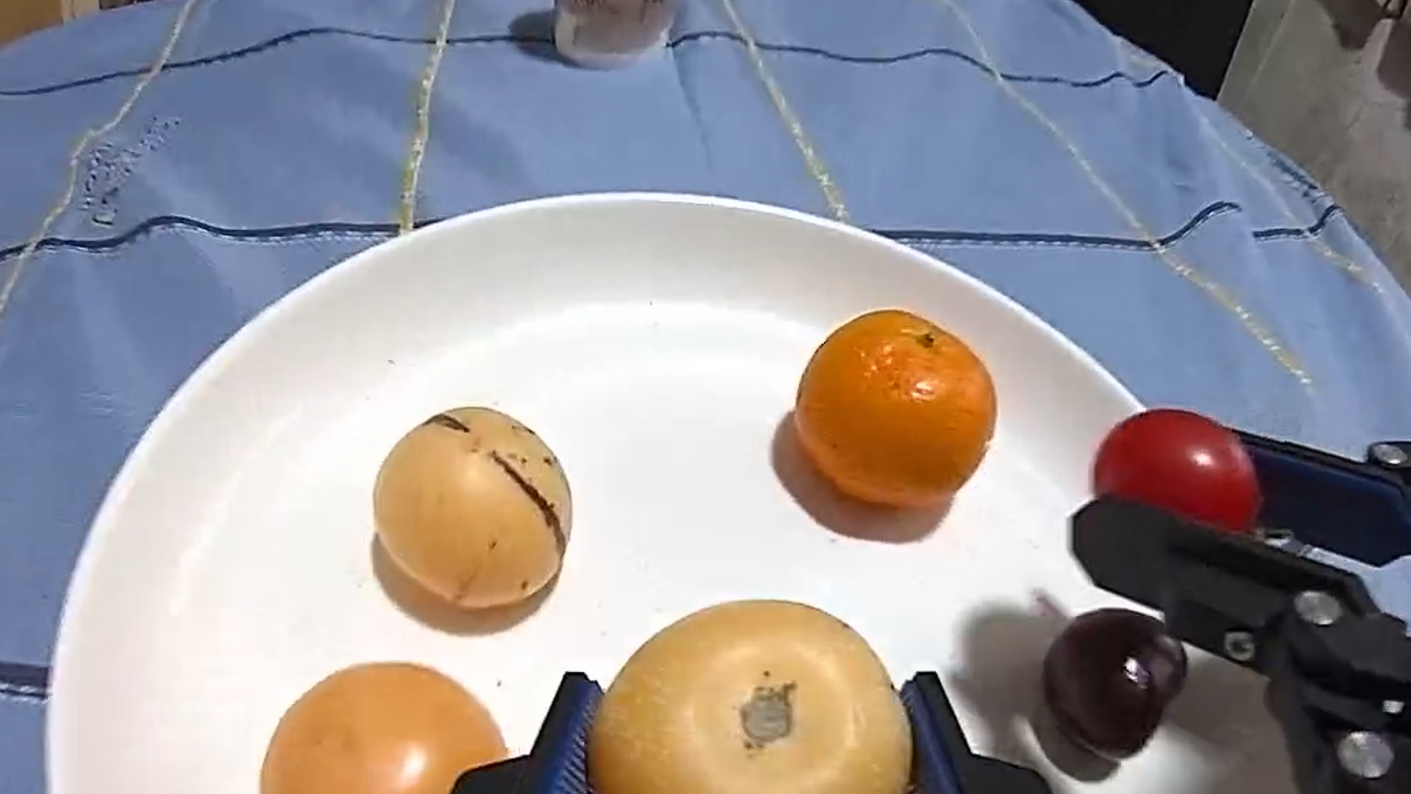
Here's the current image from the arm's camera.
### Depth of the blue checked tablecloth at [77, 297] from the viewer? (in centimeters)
Roughly 20.6 cm

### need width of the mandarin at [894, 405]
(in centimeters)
Roughly 4.5 cm

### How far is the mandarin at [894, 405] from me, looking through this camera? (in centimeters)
Roughly 18.0 cm

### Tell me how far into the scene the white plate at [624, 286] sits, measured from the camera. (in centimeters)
Roughly 21.7 cm

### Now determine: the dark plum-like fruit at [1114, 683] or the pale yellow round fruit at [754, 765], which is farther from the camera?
The dark plum-like fruit

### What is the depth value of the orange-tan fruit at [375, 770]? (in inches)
Roughly 4.6 in

